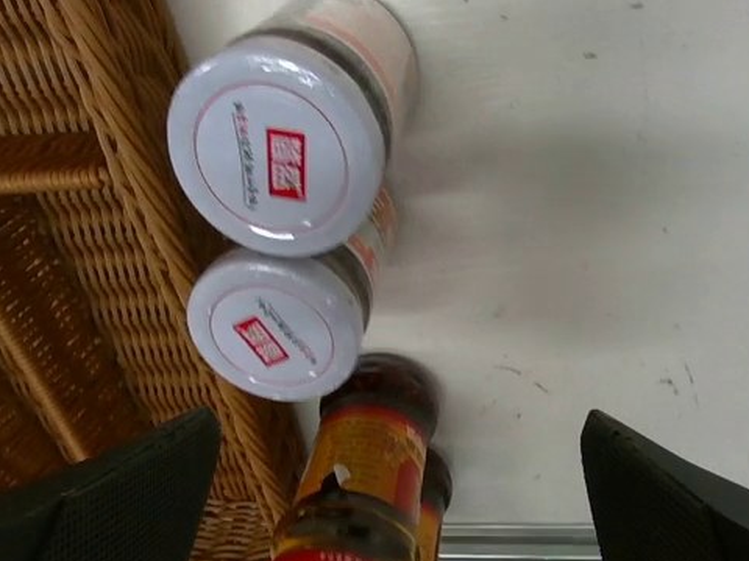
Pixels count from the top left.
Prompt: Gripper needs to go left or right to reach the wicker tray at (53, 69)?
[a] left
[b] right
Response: a

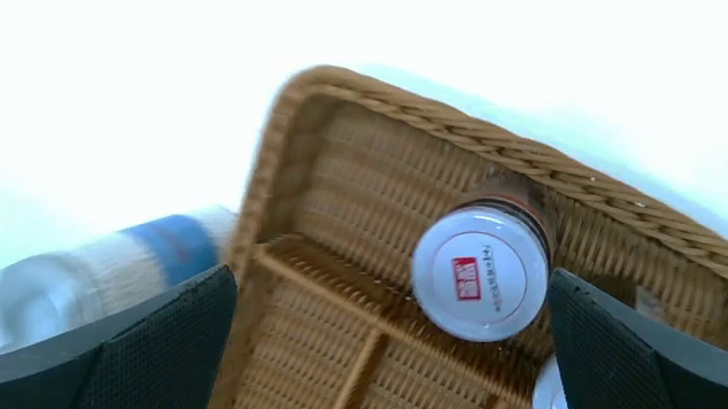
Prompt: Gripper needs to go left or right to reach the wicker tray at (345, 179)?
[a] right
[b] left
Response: b

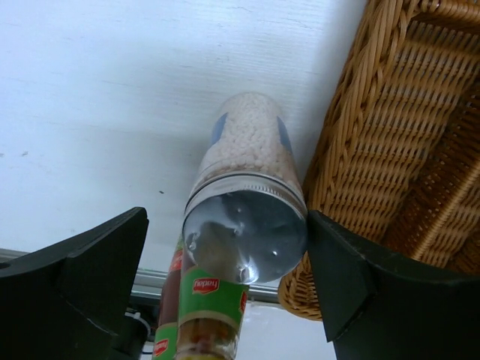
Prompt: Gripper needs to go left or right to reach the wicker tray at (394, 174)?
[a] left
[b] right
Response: b

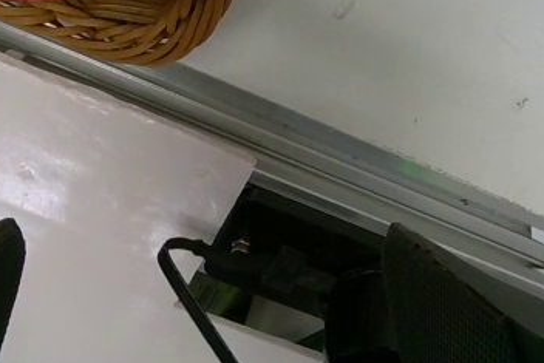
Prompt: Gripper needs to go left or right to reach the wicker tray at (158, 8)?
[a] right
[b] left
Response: b

